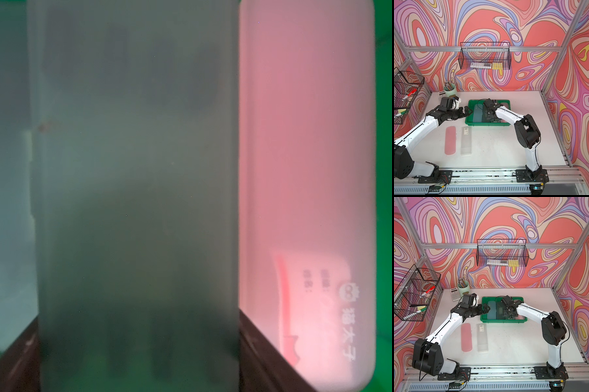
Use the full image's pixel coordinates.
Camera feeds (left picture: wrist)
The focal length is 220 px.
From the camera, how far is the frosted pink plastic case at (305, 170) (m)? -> Estimated at 0.144 m.
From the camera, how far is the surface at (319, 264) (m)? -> Estimated at 0.143 m.
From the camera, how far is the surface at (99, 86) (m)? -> Estimated at 0.072 m.
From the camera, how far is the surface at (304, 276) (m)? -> Estimated at 0.142 m.
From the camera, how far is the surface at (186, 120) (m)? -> Estimated at 0.081 m.
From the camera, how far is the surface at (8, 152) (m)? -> Estimated at 0.112 m.
